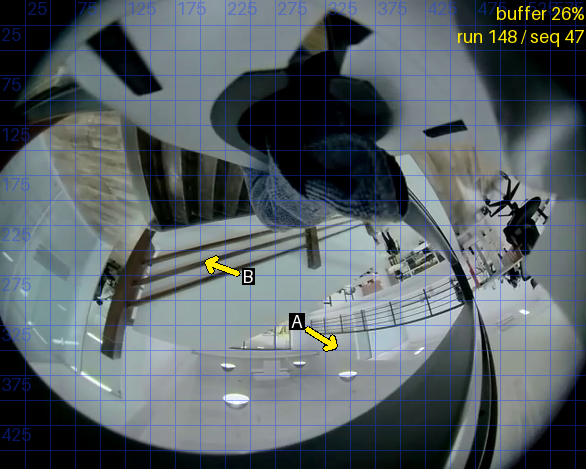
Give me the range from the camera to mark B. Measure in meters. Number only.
1.24
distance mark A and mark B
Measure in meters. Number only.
6.70
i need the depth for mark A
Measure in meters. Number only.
5.21
